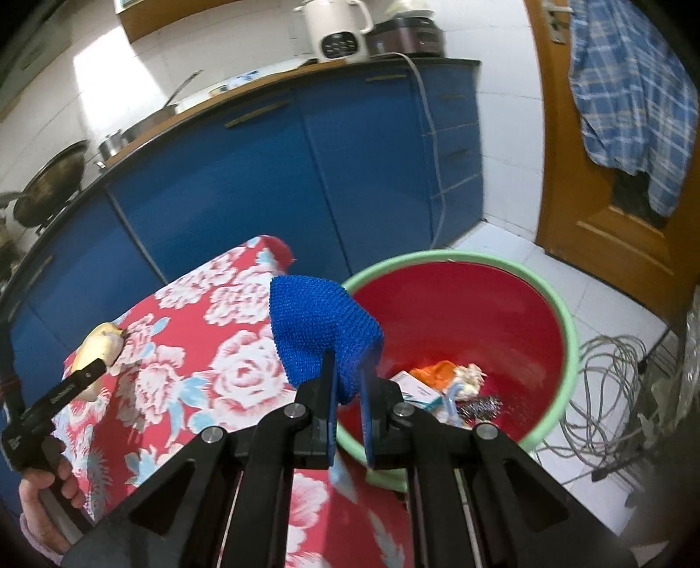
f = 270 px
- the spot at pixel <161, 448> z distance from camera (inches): 6.8
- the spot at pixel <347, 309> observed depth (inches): 4.9
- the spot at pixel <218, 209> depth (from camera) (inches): 21.2
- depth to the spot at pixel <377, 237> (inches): 33.2
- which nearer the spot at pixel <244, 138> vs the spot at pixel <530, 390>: spot at pixel <530, 390>
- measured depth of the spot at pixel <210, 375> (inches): 8.9
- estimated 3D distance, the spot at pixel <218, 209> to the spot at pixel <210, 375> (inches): 17.2
